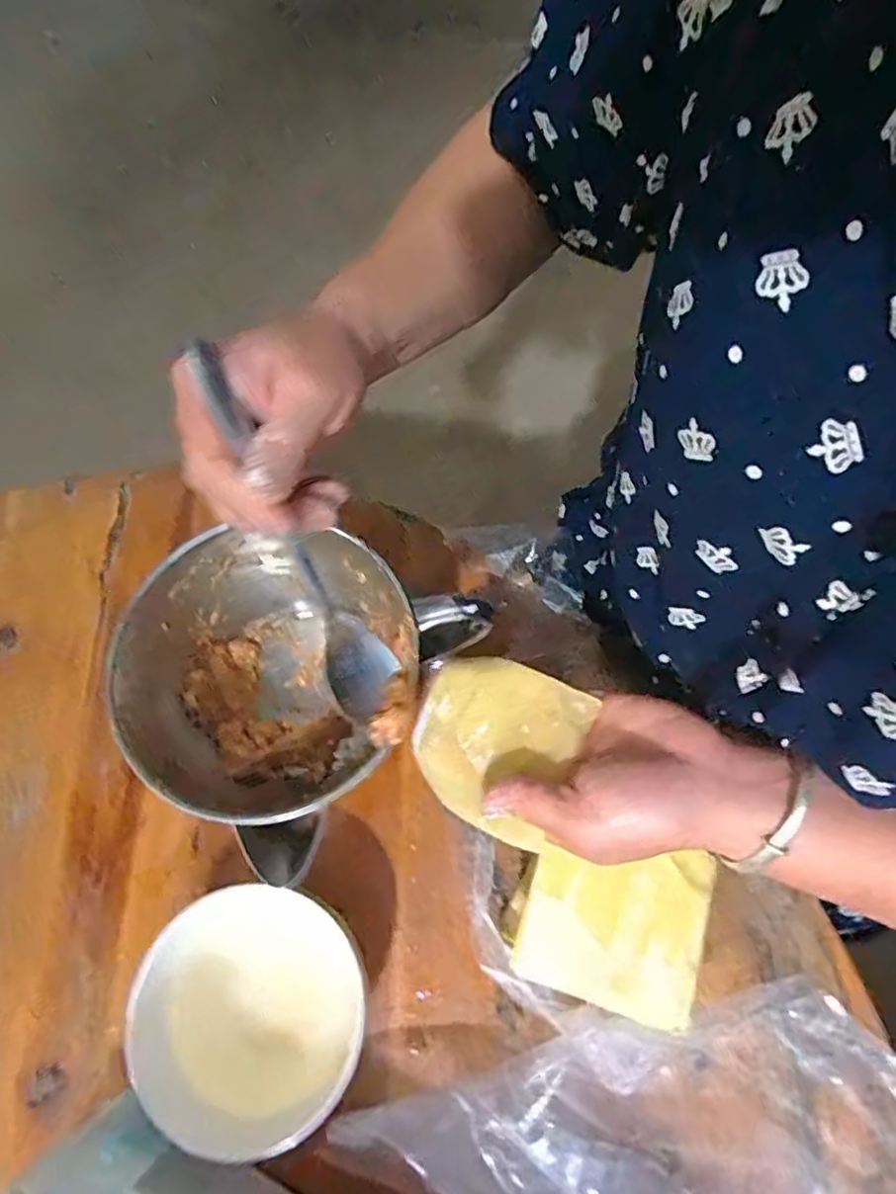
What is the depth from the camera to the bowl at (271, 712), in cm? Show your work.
Opposite edges: (362, 538), (165, 800)
True size across the line of sight ≈ 19.7 cm
Size in pixels = √((362 − 165)² + (800 − 538)²) = 328 px
Focal length ≈ 610 px
Depth = focal length × true size / size in pixels = 610 × 19.7 / 328 = 36.6 cm
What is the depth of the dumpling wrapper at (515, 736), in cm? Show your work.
Opposite edges: (532, 668), (469, 825)
True size across the line of sight ≈ 8.5 cm
Size in pixels = √((532 − 469)² + (825 − 668)²) = 169 px
Depth = focal length × true size / size in pixels = 610 × 8.5 / 169 = 30.7 cm
